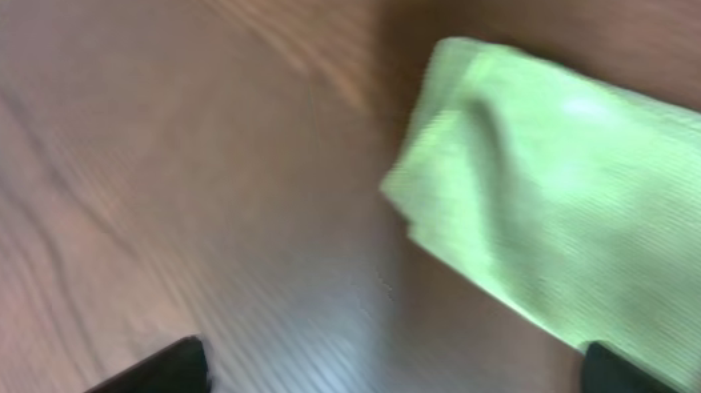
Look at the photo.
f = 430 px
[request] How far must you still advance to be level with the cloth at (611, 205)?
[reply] 10.2 centimetres
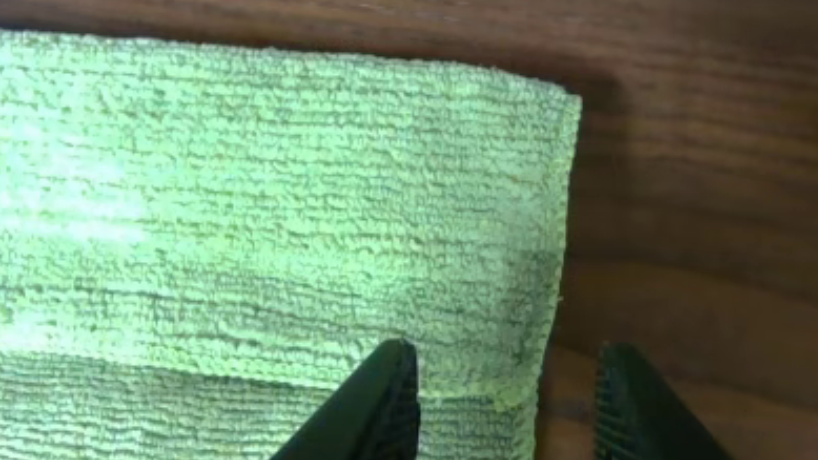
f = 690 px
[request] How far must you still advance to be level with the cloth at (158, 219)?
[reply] 4.9 centimetres
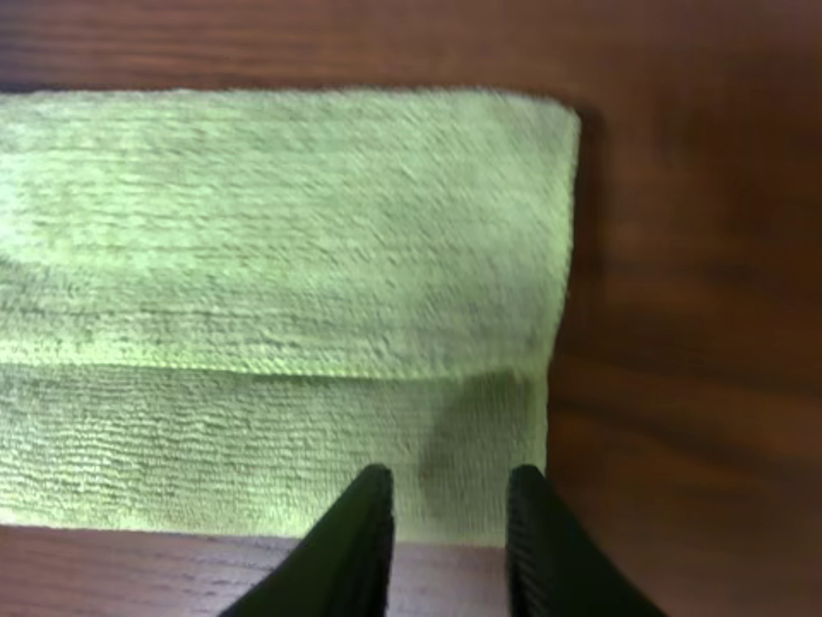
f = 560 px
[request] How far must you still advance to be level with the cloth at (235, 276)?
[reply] 4.9 centimetres
